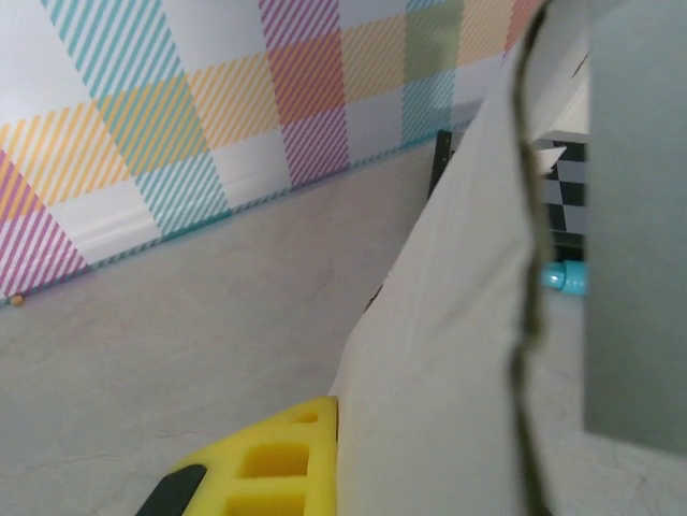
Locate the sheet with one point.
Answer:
(451,355)

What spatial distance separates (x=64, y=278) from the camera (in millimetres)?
479

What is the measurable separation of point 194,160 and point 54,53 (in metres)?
0.157

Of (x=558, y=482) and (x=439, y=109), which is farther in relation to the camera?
(x=439, y=109)

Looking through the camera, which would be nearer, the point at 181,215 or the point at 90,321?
the point at 90,321

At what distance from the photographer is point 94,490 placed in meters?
0.316

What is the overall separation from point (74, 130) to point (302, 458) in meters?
0.432

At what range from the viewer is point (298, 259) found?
1.514 feet

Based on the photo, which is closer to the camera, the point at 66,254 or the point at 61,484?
the point at 61,484

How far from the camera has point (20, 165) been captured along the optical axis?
0.390 metres

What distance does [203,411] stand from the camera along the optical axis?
0.353 meters

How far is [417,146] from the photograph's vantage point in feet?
1.953

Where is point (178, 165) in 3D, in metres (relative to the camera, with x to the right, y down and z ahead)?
(-0.176, -0.105, 0.466)

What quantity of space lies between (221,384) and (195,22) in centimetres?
33.2

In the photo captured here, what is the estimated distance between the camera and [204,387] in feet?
1.206

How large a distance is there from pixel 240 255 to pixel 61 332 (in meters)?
0.192

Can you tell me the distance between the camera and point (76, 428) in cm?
34.9

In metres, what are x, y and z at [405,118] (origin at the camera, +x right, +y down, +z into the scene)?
(0.094, -0.195, 0.585)
